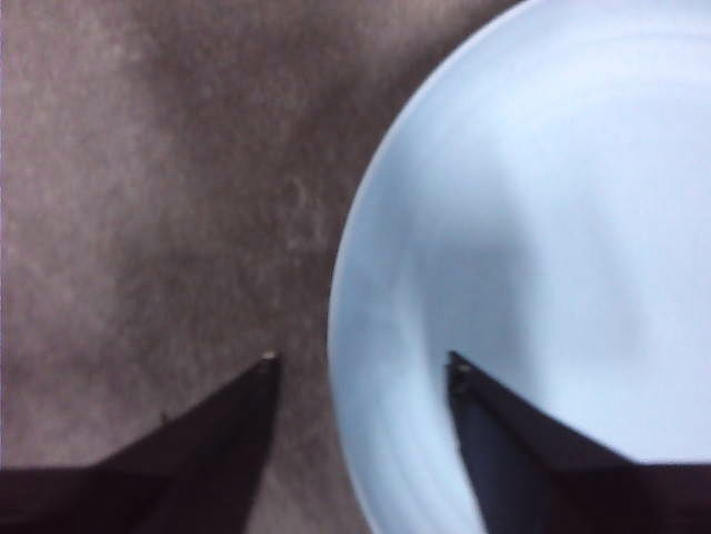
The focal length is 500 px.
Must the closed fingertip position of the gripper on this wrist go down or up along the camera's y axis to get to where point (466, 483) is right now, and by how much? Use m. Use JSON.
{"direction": "down", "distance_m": 0.035}

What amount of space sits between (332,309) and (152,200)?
0.215 ft

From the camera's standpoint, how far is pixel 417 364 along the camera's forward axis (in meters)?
0.146

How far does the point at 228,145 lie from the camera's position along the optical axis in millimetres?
152

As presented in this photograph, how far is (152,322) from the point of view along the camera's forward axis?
5.82 inches

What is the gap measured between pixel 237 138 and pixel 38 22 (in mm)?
69

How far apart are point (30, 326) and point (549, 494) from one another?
14.3 centimetres

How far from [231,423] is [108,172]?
95 mm

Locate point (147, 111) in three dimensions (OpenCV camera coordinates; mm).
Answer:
(-65, -46, 151)

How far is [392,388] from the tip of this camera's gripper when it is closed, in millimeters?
16

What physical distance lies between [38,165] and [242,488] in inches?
4.48

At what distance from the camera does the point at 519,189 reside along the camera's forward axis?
0.489 ft

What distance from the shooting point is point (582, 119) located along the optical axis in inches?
5.91

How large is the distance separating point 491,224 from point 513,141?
0.025 m

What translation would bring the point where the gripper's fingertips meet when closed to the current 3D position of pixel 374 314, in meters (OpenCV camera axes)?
(0.003, -0.014, 0.009)

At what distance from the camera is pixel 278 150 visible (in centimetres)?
15.2

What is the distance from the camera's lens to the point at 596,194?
0.150 m

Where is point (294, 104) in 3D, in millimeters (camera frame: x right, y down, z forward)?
(-21, -50, 153)

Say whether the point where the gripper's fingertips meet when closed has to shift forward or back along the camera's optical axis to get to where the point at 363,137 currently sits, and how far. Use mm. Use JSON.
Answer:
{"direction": "forward", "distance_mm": 21}

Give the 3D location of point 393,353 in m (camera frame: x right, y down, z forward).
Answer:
(0.009, 0.025, 0.145)

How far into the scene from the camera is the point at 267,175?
0.152m

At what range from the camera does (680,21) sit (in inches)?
5.61
